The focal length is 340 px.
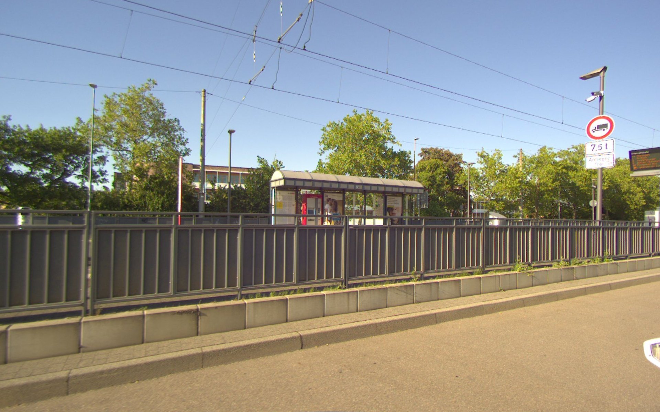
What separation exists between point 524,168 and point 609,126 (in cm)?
5240

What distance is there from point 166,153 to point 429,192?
35.9 meters

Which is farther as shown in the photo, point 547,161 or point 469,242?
point 547,161

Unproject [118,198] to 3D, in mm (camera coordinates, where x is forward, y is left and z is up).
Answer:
(24977, 15817, 670)

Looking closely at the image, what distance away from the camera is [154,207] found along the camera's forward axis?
1024 inches

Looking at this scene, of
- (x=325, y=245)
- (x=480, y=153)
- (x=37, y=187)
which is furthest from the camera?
(x=480, y=153)

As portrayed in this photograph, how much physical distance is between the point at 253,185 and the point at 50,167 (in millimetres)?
16169

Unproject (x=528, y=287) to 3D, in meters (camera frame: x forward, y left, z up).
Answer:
(6.41, -3.70, -1.44)

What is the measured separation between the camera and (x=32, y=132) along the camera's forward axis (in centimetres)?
2478

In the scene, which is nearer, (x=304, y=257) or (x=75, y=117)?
(x=304, y=257)

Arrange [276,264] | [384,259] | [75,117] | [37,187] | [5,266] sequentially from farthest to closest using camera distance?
[75,117] > [37,187] > [384,259] > [276,264] > [5,266]

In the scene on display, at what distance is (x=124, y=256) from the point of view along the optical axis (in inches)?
131

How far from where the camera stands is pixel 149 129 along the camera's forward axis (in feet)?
85.9

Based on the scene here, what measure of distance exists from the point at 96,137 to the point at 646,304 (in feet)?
101

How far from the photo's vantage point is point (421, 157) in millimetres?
55172

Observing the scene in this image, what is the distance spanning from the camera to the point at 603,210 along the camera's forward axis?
2594 inches

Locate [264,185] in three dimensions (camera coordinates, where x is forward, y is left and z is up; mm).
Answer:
(31288, 6307, 2058)

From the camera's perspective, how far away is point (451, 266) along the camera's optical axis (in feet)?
18.6

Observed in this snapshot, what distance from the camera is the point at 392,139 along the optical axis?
35.8 m

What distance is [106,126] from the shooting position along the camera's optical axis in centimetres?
2486

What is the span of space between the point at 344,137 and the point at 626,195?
197 ft

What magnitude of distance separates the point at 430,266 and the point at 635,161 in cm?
1271

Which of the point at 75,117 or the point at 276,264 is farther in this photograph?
the point at 75,117
